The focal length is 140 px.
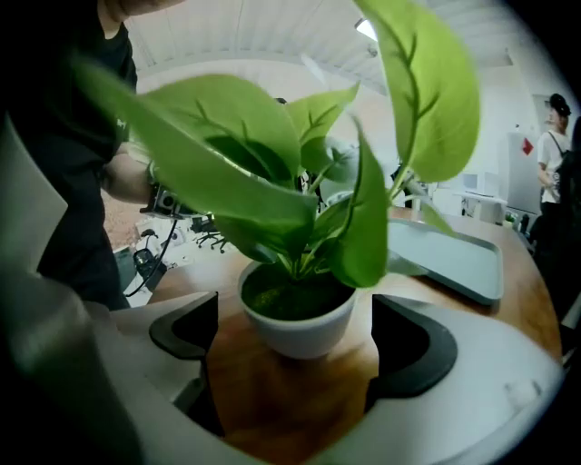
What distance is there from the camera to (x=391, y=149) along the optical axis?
2.27 m

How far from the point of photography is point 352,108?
275.1 cm

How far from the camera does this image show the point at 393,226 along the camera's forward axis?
13.82 inches

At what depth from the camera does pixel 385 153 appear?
2436mm

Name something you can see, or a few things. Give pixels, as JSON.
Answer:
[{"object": "potted flower", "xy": [296, 313]}, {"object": "tray", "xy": [454, 260]}]

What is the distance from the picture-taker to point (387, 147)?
2351 mm

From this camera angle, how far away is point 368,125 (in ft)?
8.44
